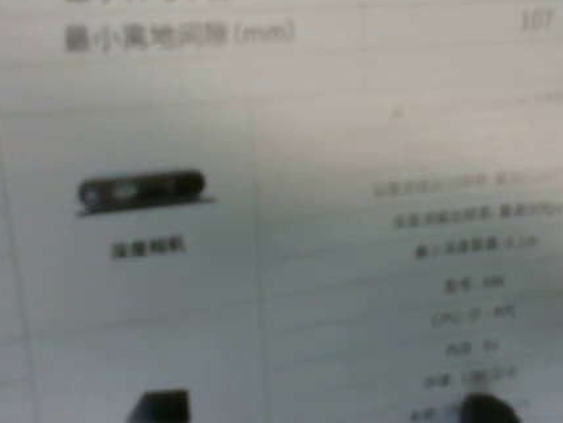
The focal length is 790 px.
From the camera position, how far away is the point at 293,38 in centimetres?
10.4

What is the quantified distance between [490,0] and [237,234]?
46 millimetres

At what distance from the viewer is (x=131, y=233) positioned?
0.347ft

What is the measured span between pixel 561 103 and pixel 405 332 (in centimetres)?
3.9

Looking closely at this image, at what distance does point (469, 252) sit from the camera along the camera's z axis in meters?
0.113

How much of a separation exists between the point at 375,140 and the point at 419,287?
2.3cm

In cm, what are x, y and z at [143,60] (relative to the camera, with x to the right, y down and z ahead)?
(-1.7, -1.9, 10.3)

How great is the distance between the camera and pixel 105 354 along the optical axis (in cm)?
10.9

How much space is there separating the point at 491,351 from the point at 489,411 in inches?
0.52

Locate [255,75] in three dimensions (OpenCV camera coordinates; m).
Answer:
(-0.003, -0.018, 0.105)

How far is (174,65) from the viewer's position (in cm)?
10.3

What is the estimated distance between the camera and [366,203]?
11.0 cm

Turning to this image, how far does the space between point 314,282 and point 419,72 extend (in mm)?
32

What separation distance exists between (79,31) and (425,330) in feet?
0.205

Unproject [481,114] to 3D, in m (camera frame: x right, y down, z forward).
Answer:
(0.028, -0.013, 0.109)

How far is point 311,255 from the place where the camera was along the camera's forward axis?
4.35 inches

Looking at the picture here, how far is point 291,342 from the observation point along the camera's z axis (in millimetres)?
113

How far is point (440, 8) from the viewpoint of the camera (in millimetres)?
106
